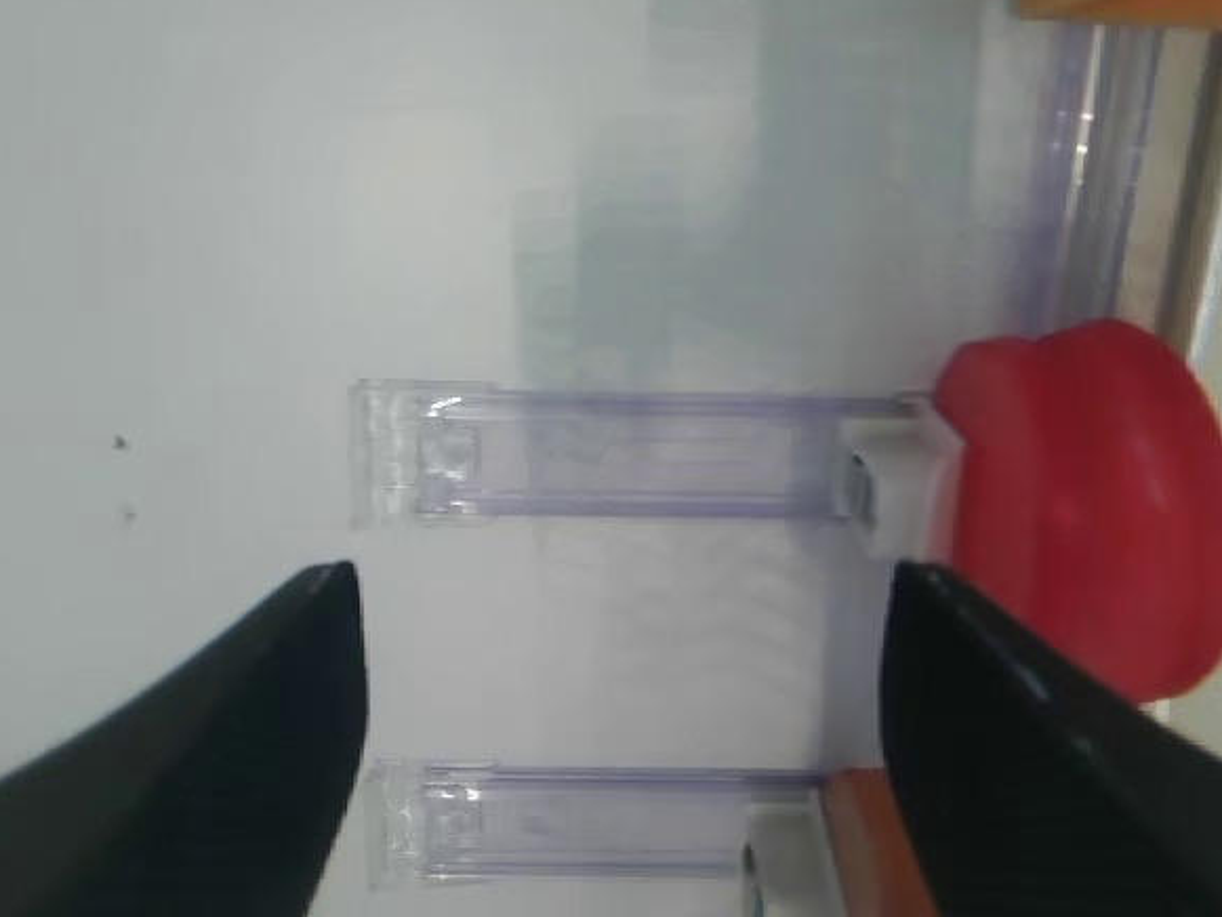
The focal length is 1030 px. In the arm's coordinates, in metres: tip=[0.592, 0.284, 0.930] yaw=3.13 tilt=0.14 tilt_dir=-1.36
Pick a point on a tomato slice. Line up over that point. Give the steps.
Tomato slice: pixel (1090, 507)
Where the gripper would land: (634, 334)
Offset right in the image ≈ 0.085 m
Offset up in the image ≈ -0.016 m
Image right, in the arm's axes = (cos(yaw), sin(yaw)) = (cos(3.13), sin(3.13)) = (-1.000, 0.012)
Image up, in the arm's axes = (-sin(yaw), cos(yaw)) = (-0.012, -1.000)
Move = offset right × image right + offset up × image up = 0.085 × (-1.000, 0.012) + (-0.016) × (-0.012, -1.000) = (-0.085, 0.017) m
New position = tip + move = (0.592, 0.284) + (-0.085, 0.017) = (0.507, 0.301) m
Length of the move = √((-0.085)² + 0.017²) = 0.087 m
Lined up before the move (within 0.02 m)? 0.087 ≥ 0.02, so no
